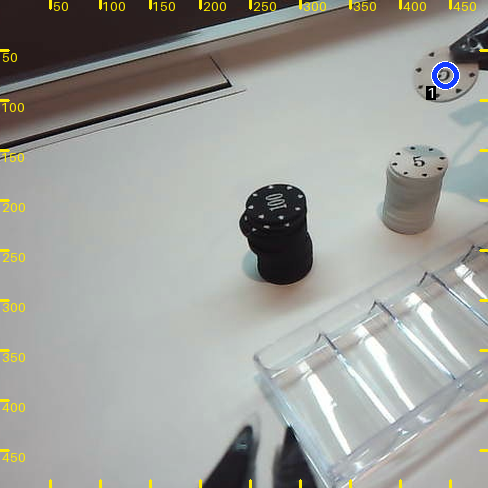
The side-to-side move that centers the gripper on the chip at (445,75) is 0.085 meters right.
